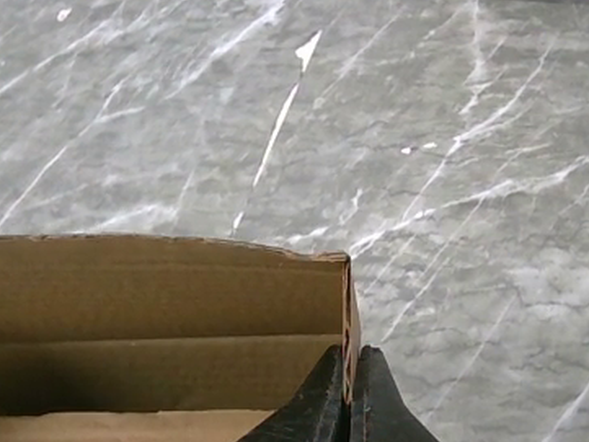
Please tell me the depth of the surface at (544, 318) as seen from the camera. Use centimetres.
Approximately 23.6 cm
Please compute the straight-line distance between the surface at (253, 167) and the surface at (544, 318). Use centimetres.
Approximately 15.7 cm
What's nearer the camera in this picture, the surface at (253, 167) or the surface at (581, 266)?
The surface at (581, 266)
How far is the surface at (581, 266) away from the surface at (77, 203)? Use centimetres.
Approximately 24.9 cm
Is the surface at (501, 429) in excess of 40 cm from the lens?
No
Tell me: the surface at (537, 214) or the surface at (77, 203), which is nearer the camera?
The surface at (537, 214)
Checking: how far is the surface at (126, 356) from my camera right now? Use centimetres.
Approximately 16.4 cm
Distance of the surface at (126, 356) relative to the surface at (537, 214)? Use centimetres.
Approximately 17.6 cm
